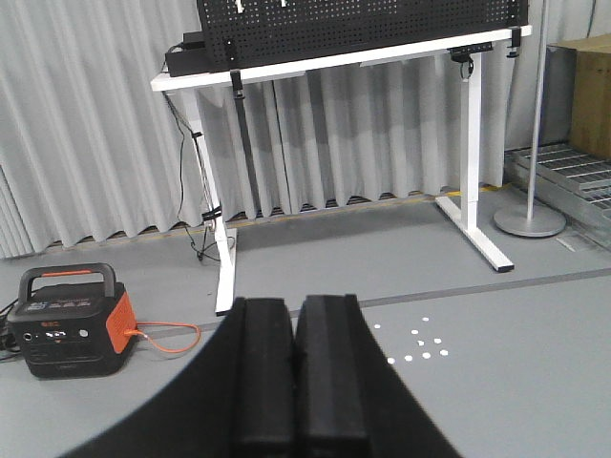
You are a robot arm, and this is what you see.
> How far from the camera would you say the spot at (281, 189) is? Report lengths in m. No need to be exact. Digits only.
2.3
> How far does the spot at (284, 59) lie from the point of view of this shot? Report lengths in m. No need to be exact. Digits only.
1.4
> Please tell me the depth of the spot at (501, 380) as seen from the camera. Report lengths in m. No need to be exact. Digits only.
1.3
